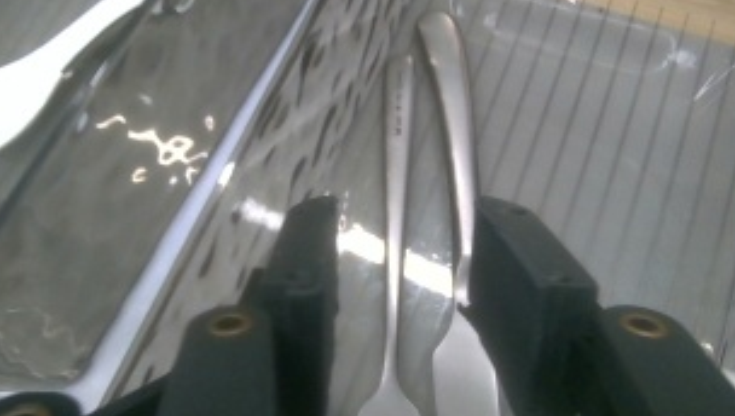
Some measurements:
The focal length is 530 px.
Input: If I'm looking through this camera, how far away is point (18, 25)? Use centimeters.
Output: Roughly 24.8 cm
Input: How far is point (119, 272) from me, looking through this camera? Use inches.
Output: Roughly 7.4 in
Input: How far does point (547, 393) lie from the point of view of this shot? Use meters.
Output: Roughly 0.077 m
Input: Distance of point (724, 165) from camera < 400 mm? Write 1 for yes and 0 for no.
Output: 1
